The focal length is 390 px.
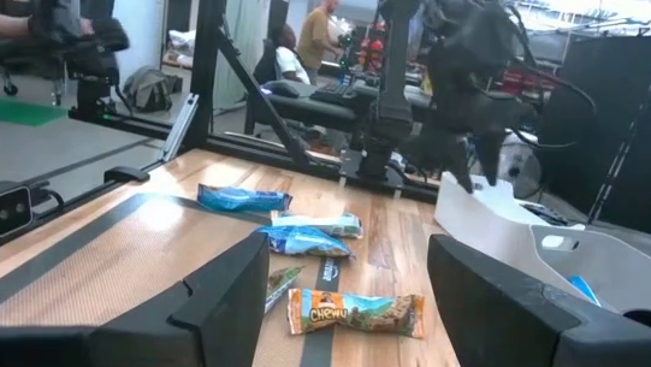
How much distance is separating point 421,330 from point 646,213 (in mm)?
4319

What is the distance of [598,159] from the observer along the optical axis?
3.726m

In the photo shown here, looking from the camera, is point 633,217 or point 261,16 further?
point 261,16

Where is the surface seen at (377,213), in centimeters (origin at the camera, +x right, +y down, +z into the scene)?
(8.6, 5.0, 66.0)

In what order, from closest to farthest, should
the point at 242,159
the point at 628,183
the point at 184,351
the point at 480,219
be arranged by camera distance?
the point at 184,351, the point at 480,219, the point at 242,159, the point at 628,183

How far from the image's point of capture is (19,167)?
2271mm

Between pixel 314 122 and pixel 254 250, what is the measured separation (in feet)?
3.722

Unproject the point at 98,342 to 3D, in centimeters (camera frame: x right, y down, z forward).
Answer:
(-2.1, 1.4, 3.5)

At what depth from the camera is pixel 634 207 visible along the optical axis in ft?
12.015

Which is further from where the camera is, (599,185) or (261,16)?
(261,16)

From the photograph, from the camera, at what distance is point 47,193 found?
0.438 meters

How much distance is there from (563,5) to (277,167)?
4276 mm

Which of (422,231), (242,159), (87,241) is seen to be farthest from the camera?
(242,159)

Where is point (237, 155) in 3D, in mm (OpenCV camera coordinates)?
(-178, -56, 783)

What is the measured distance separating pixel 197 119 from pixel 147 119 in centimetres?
13.5

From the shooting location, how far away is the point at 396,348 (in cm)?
35.8

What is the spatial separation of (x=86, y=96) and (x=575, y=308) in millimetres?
929

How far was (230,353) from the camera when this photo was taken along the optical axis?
7.2cm

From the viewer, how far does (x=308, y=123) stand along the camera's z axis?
1.209 meters

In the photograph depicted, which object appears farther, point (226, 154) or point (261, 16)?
point (261, 16)

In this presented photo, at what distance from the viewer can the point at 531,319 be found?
66mm

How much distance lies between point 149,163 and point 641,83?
14.139 feet

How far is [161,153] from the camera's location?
27.63 inches
